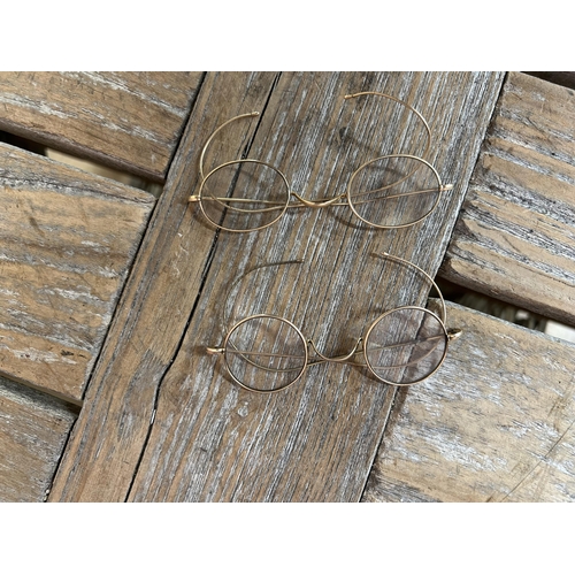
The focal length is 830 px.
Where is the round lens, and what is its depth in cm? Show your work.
Pixel: (393, 191)
Endpoints: (347, 198), (439, 184)
Size in the image = √((439 - 347)² + (198 - 184)²) = 93 px
True size ≈ 4.2 cm
Distance = focal length · true size / size in the image = 830 · 4.2 / 93 = 37.5 cm
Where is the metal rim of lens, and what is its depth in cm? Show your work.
Pixel: (395, 183)
Endpoints: (347, 199), (441, 179)
Size in the image = √((441 - 347)² + (199 - 179)²) = 96 px
True size ≈ 4.2 cm
Distance = focal length · true size / size in the image = 830 · 4.2 / 96 = 36.3 cm
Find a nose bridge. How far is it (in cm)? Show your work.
Pixel: (336, 357)
Endpoints: (314, 352), (357, 352)
Size in the image = 357 - 314 = 43 px
True size ≈ 1.9 cm
Distance = focal length · true size / size in the image = 830 · 1.9 / 43 = 36.7 cm
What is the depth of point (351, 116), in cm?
37.3
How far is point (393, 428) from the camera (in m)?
0.38
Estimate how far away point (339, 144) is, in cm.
37.4
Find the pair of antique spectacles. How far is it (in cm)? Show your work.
Pixel: (363, 191)
Endpoints: (189, 198), (449, 184)
Size in the image = √((449 - 189)² + (198 - 184)²) = 260 px
True size ≈ 11.7 cm
Distance = focal length · true size / size in the image = 830 · 11.7 / 260 = 37.4 cm
